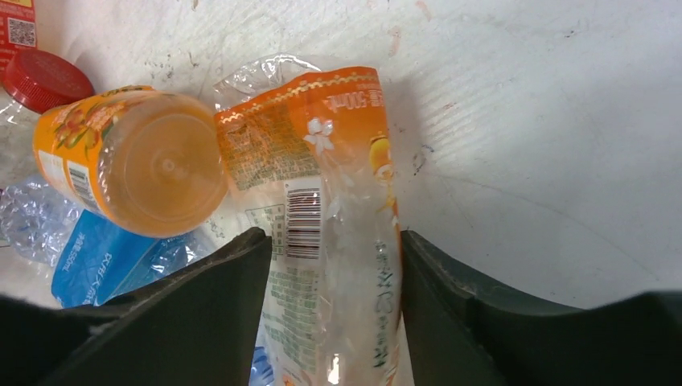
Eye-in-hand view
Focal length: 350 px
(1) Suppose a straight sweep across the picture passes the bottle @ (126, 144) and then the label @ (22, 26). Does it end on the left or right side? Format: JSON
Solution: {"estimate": "left"}
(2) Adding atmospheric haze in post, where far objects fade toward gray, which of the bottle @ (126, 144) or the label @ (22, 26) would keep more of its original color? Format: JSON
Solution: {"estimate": "the bottle"}
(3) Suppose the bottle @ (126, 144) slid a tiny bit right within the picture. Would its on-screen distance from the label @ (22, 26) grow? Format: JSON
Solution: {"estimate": "yes"}
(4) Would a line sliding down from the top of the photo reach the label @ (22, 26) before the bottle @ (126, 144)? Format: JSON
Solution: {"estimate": "yes"}
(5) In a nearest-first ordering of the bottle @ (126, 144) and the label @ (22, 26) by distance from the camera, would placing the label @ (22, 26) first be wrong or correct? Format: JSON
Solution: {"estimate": "wrong"}
